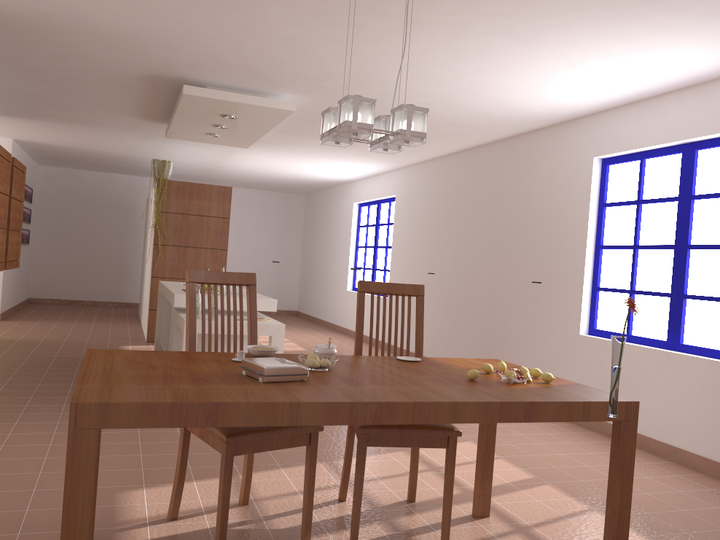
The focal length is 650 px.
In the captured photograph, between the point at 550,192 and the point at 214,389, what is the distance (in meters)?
4.49

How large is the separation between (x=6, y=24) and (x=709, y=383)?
5.00 metres

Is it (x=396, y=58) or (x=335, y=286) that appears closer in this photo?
(x=396, y=58)

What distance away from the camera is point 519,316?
602 cm

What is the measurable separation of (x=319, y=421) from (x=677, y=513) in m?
2.40

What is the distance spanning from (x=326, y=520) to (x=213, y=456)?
103 centimetres

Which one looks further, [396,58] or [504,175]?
[504,175]

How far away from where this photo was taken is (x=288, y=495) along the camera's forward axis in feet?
10.2

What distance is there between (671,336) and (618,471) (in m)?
2.61

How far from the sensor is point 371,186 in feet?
32.3

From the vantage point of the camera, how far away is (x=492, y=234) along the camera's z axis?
6554mm

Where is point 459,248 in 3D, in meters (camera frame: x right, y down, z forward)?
(1.10, -0.23, 7.17)

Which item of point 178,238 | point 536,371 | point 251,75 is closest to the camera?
point 536,371

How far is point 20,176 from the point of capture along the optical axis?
7251 millimetres

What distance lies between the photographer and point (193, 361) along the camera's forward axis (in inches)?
92.5

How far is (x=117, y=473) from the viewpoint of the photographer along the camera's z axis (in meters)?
3.23

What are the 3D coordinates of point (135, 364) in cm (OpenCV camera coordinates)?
(-77, 32, 220)

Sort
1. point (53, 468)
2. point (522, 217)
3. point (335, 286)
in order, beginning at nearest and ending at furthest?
1. point (53, 468)
2. point (522, 217)
3. point (335, 286)

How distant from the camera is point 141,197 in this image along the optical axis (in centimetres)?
1223

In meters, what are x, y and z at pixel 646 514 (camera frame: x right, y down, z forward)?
(1.43, 1.22, 3.24)

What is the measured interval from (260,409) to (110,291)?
36.9ft

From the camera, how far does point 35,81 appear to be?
5532 millimetres

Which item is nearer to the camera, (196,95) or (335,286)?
(196,95)
